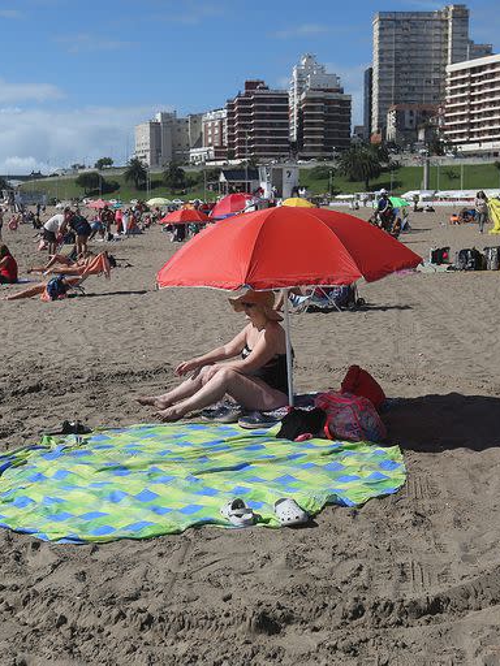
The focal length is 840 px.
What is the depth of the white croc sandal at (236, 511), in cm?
448.0
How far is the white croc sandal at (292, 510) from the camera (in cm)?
446.5
